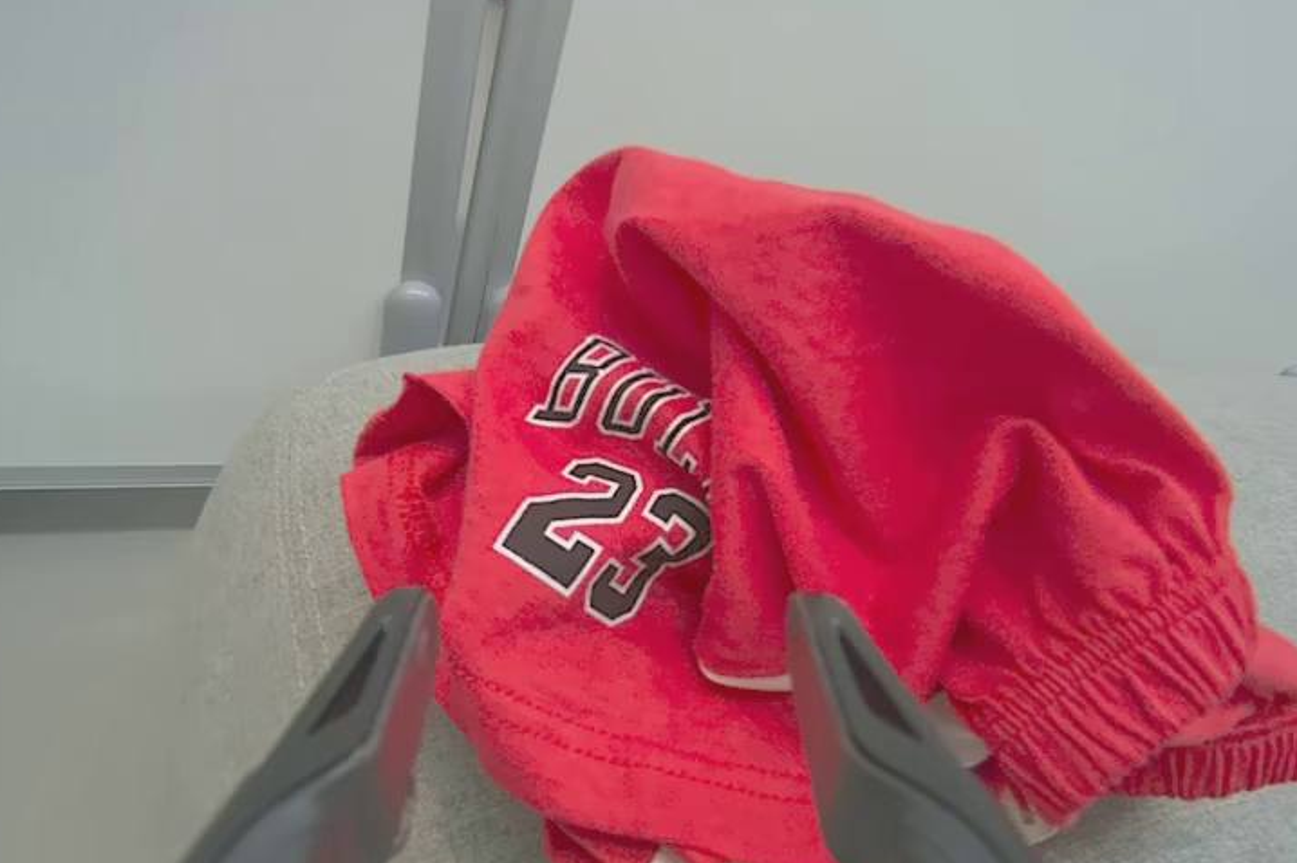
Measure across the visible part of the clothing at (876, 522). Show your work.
Real span ≈ 12.5 cm
Edges: (492, 777), (1125, 358)
Span in pixels = √((1125 - 492)² + (777 - 358)²) = 759 px
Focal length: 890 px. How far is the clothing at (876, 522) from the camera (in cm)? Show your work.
Depth = focal length · real span / span in pixels = 890 · 12.5 / 759 = 14.7 cm
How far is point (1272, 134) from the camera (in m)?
0.722
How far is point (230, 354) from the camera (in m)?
0.597
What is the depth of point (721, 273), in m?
0.153
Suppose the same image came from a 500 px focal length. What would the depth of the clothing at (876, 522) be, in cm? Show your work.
Depth = focal length · real span / span in pixels = 500 · 12.5 / 759 = 8.2 cm
